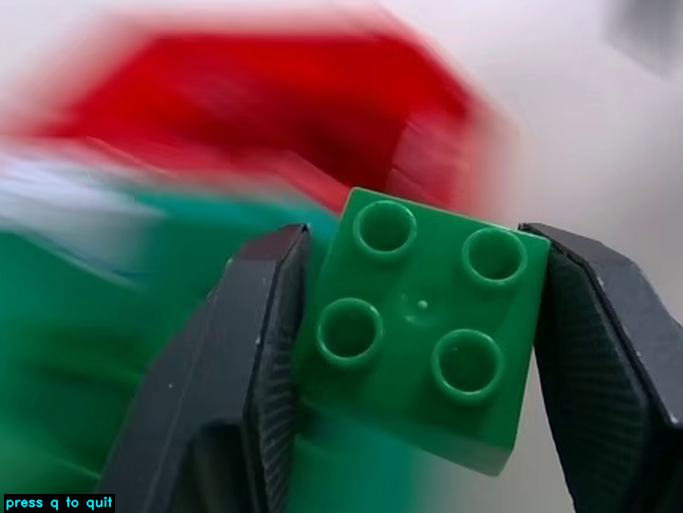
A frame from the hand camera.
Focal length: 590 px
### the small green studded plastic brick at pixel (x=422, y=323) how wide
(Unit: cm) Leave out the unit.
3.2

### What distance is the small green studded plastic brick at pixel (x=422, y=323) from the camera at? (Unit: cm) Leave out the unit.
8.4

